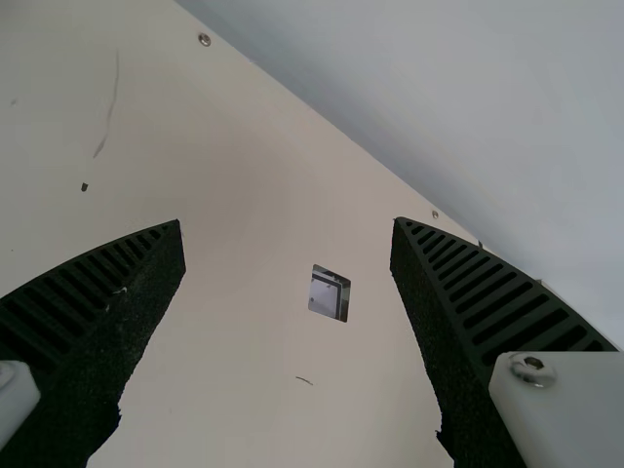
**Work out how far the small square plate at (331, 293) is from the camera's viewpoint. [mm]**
436 mm

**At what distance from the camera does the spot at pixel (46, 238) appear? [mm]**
257 mm

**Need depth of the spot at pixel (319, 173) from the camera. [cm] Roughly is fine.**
48 cm

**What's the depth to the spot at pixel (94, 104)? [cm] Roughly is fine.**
30 cm

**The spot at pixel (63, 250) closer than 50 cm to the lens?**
yep

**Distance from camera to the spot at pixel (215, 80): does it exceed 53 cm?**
nope

